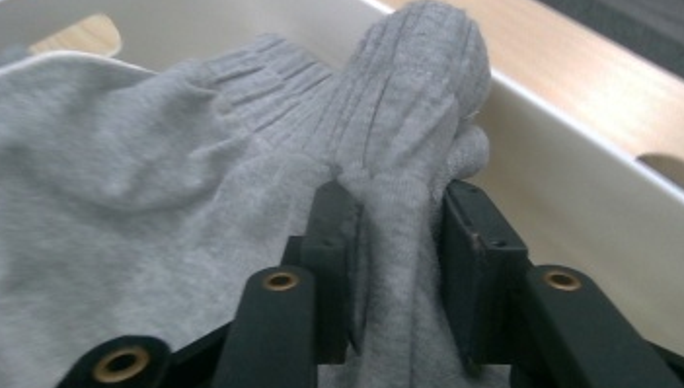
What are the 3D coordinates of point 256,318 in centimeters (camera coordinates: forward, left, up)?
(6.1, 1.2, -1.8)

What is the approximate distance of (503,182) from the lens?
165mm

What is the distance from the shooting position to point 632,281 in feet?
0.470

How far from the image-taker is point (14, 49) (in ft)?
0.574

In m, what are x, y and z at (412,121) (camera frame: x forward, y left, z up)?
(0.101, -0.017, 0.017)

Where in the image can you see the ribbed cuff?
[421, 57]

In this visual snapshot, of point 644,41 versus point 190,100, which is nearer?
point 190,100

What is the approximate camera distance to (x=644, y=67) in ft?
0.891

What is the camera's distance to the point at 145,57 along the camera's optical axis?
0.725 feet

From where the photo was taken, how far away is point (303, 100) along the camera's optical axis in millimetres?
178

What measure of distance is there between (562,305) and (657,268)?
0.318ft

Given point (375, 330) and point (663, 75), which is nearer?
point (375, 330)

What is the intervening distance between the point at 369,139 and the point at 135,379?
68 mm

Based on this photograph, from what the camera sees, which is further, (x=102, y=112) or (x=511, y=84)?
(x=102, y=112)

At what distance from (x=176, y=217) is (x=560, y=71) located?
251 mm

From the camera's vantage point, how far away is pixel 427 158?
97 mm

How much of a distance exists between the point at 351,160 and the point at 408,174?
15 millimetres

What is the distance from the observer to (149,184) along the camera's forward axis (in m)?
0.153
